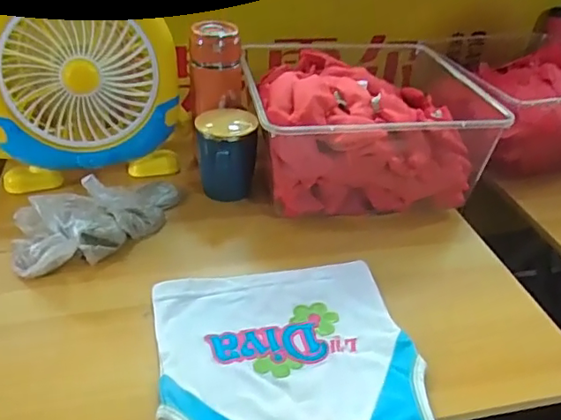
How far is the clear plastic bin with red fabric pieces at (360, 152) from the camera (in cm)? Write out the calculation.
Edge pixels: (259, 123), (513, 116)
Actual size ≈ 34.5 cm
Apparent size = √((513 - 259)² + (123 - 116)²) = 254 px
Focal length ≈ 540 px
Distance = focal length · actual size / apparent size = 540 · 34.5 / 254 = 73.3 cm
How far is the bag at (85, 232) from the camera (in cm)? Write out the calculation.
Edge pixels: (11, 252), (180, 190)
Actual size ≈ 21.2 cm
Apparent size = √((180 - 11)² + (252 - 190)²) = 180 px
Distance = focal length · actual size / apparent size = 540 · 21.2 / 180 = 63.6 cm
